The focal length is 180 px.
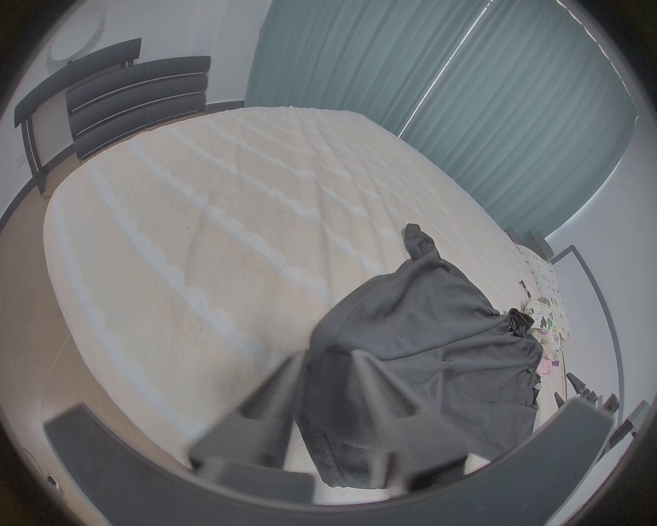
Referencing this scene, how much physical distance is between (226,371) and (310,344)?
0.067m

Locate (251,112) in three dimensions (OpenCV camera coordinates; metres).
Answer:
(-0.193, -0.385, 0.348)

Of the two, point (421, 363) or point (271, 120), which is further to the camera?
point (271, 120)

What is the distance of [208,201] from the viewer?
171 millimetres

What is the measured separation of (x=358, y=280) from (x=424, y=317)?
84 millimetres

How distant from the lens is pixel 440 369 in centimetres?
14.3

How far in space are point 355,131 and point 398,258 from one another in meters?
0.592

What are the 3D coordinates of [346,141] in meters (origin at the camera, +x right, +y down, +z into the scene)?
(0.057, -0.347, 0.446)

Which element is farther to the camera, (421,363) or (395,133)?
(395,133)

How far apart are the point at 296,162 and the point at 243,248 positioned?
196 millimetres

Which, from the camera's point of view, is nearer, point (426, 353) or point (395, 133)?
point (426, 353)

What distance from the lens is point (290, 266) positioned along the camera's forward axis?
0.552ft

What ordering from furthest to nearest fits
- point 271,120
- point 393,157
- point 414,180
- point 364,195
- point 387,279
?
point 393,157
point 414,180
point 271,120
point 364,195
point 387,279

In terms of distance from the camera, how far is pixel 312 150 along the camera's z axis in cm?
32.1

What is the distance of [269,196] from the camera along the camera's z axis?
209 millimetres

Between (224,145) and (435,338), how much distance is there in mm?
403

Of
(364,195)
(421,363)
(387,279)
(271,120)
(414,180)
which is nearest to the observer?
(421,363)

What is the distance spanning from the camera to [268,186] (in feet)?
0.712

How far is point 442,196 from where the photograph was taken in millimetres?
545

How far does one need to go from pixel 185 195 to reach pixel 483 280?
573 mm

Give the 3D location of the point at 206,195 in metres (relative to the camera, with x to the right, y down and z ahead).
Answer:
(-0.140, -0.078, 0.174)

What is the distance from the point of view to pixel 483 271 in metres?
0.362

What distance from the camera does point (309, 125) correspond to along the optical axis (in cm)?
41.9
